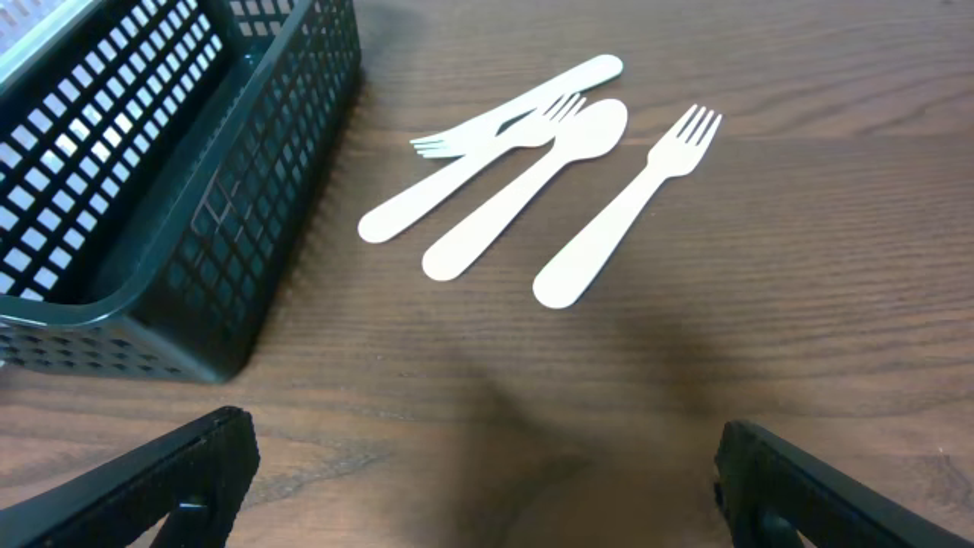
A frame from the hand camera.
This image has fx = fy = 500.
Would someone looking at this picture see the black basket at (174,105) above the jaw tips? yes
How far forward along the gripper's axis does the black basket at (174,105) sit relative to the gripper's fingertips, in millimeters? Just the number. 260
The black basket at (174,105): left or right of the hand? left
